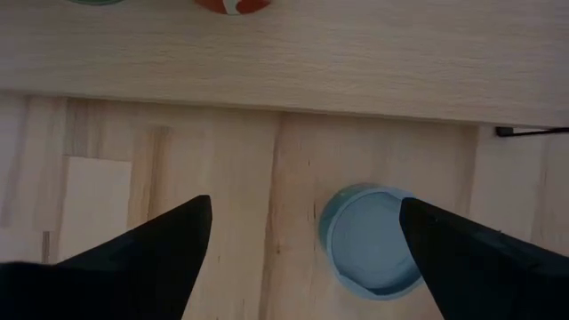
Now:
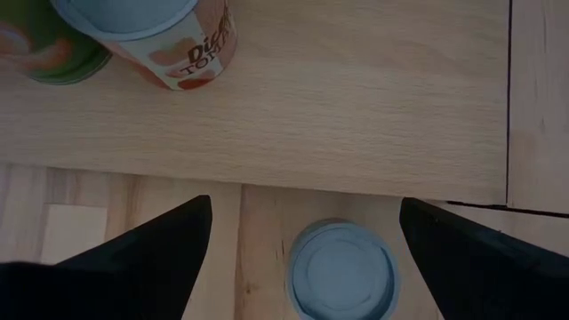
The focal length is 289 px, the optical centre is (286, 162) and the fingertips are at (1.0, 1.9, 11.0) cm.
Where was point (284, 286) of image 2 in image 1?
[315, 248]
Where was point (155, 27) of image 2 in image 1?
out of view
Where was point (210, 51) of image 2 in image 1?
out of view
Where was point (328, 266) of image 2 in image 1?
[365, 229]
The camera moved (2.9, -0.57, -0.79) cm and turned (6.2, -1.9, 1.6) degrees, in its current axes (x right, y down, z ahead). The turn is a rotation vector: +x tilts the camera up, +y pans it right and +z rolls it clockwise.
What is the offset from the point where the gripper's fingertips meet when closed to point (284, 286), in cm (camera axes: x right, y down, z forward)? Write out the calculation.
In image 1: (315, 248)
Lens distortion: small
Corrected for the turn = (315, 248) rotated by (-6.2, 1.9, -1.6) degrees = (329, 283)
Shift in x = 329 - 284 = 45 px
Pixels from centre = 329 - 286 = 43 px
Depth = (focal length * move right - pixels from centre * move ahead) / shift = (289 * 2.9 - 43 * (-0.79)) / 45 = (838.1 - (-33.97)) / 45 = 872.07 / 45 = 19.4 cm
Right of the camera = (x - centre x) * depth / focal length = (284 - 286) * 19.4 / 289 = -0.1 cm
Down from the camera = (y - centre y) * depth / focal length = (286 - 162) * 19.4 / 289 = 8.3 cm
From the fingertips = (right, down, depth) - fingertips = (-0.1, 8.3, 19.4) - (1.0, 1.9, 11.0) = (-1.1, 6.4, 8.4) cm
If I closed now, would that point be between the fingertips? no
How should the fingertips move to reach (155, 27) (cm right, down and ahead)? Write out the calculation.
In image 1: out of view, so can't triangulate
Depth ~ 11.3 cm
Right of the camera = (x - centre x) * depth / focal length = (155 - 286) * 11.3 / 289 = -5.1 cm
Down from the camera = (y - centre y) * depth / focal length = (27 - 162) * 11.3 / 289 = -5.3 cm
From the fingertips = (right, down, depth) - fingertips = (-5.1, -5.3, 11.3) - (1.0, 1.9, 11.0) = (-6.1, -7.2, 0.3) cm
If I closed now, would that point be between the fingertips? no
